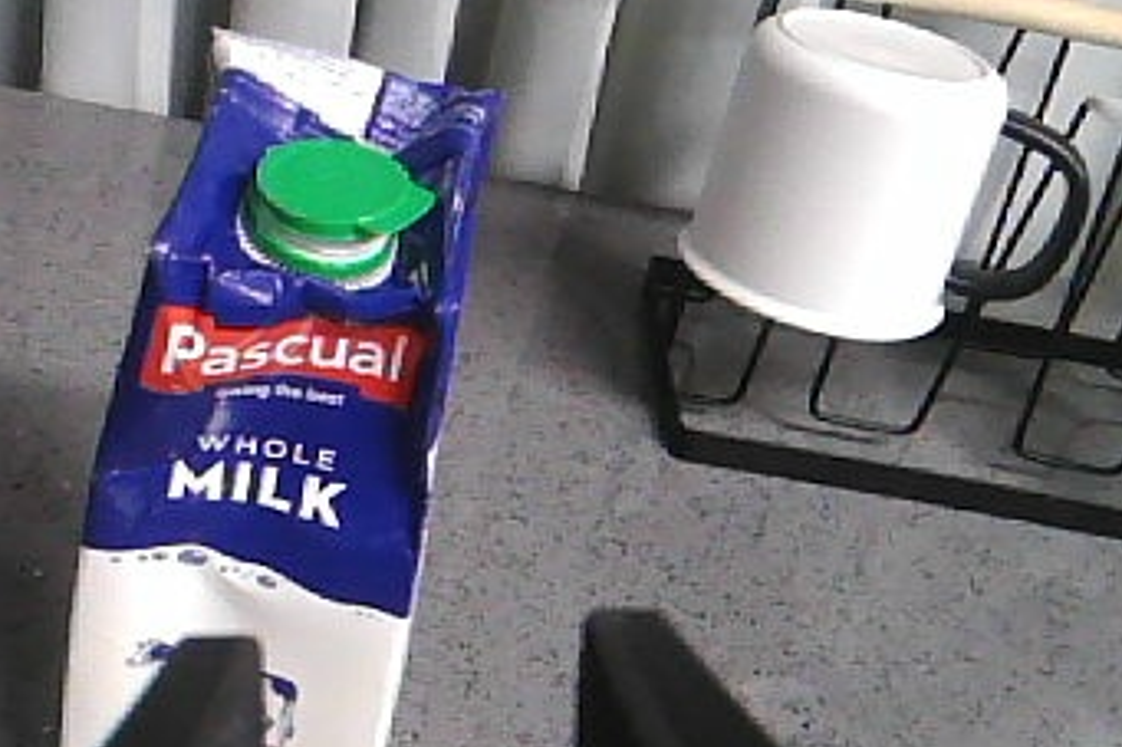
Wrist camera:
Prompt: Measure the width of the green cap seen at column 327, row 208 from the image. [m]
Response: 0.031 m

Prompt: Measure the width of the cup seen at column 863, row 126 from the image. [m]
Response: 0.125 m

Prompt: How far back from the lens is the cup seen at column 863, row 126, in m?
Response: 0.513 m

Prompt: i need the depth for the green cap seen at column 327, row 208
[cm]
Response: 30.6 cm

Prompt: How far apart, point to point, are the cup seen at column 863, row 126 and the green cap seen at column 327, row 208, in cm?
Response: 26.0 cm

